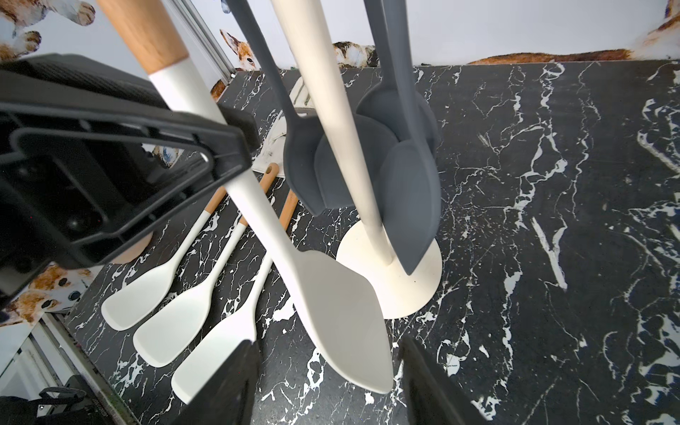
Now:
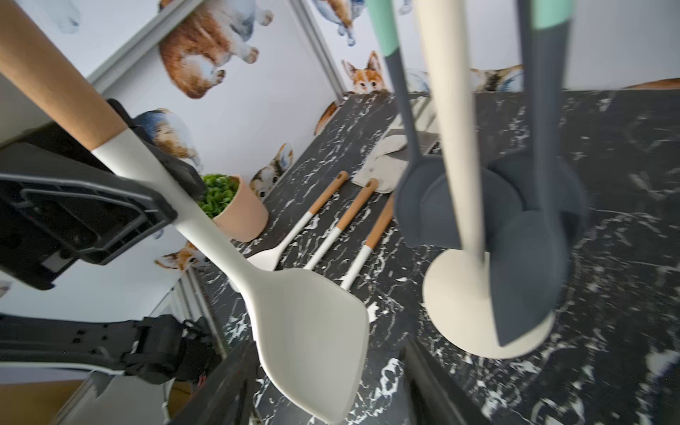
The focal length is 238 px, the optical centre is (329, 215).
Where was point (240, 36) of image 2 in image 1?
out of view
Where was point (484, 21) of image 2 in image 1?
out of view
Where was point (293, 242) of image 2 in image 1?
[191, 250]
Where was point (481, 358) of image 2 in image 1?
[393, 320]
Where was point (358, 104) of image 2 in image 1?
[248, 82]
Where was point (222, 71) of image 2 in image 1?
[34, 34]
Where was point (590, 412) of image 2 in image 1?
[474, 339]
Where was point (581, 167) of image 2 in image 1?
[446, 132]
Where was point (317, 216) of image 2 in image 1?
[216, 214]
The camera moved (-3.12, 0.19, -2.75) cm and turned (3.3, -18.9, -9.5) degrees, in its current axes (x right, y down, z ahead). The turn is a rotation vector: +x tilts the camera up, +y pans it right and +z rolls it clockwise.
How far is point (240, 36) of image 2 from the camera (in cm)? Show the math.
In image 1: out of view, so can't triangulate
Depth ≈ 61.0 cm
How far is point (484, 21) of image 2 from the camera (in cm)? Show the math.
In image 1: out of view, so can't triangulate
Depth ≈ 42.9 cm
